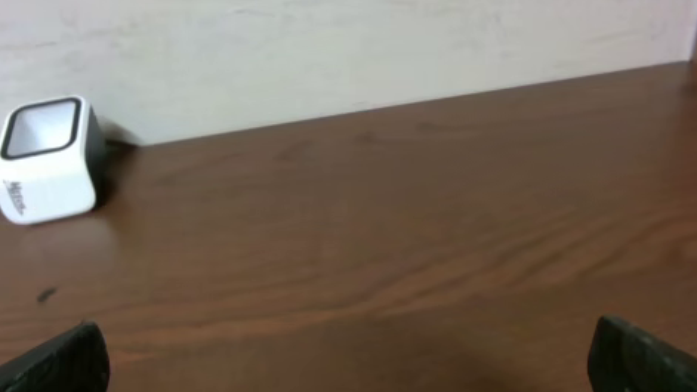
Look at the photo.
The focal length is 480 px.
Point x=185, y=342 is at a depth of 318 millimetres.
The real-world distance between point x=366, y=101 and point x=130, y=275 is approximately 348 millimetres.
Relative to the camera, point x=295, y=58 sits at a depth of 563 millimetres.
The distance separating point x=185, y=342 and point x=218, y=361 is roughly 31 millimetres.
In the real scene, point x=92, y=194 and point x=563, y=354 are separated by 428 millimetres, point to point.
